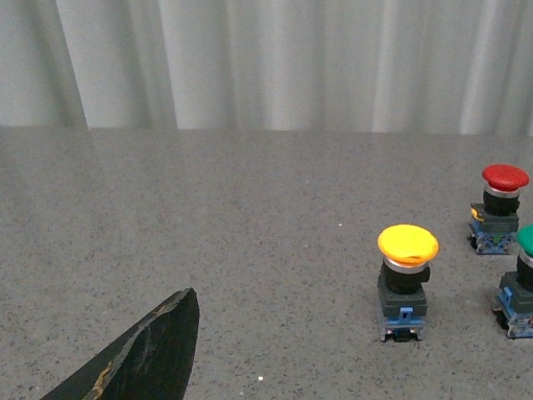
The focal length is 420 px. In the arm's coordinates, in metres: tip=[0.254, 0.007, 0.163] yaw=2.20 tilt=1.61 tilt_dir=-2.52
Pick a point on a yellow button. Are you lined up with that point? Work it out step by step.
Yellow button: pixel (410, 245)
Spot straight below the gripper: below the picture
Error right in the picture ~ 0.048 m
Error up in the picture ~ 0.144 m
Picture right, in the arm's axes = (cos(yaw), sin(yaw)) = (cos(2.20), sin(2.20)) = (-0.589, 0.808)
Picture up, in the arm's axes = (-sin(yaw), cos(yaw)) = (-0.808, -0.589)
Move = error right * picture right + error up * picture up = 0.048 * (-0.589, 0.808) + 0.144 * (-0.808, -0.589) = (-0.145, -0.046) m
New position = tip + move = (0.254, 0.007) + (-0.145, -0.046) = (0.109, -0.039) m
Length of the move = sqrt((-0.145)**2 + (-0.046)**2) = 0.152 m
Lined up (within 0.02 m)? 0.152 >= 0.02, so no
